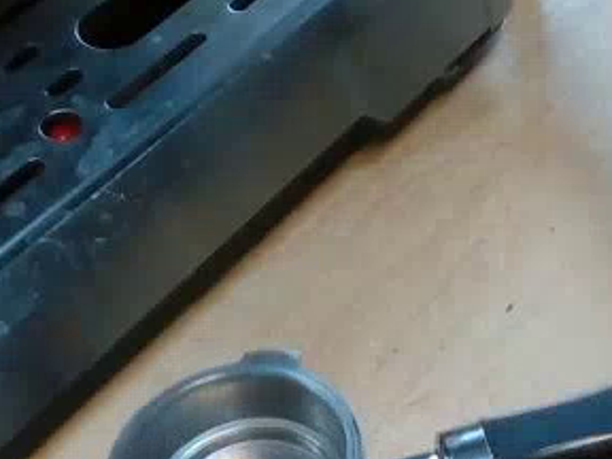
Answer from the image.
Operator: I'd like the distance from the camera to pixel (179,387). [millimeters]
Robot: 299 millimetres
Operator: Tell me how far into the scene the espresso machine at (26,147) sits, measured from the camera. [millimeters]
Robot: 335 millimetres
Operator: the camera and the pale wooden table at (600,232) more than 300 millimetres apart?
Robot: yes
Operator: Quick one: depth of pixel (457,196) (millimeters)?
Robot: 397 millimetres
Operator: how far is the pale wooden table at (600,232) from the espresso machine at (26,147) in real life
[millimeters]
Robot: 167 millimetres
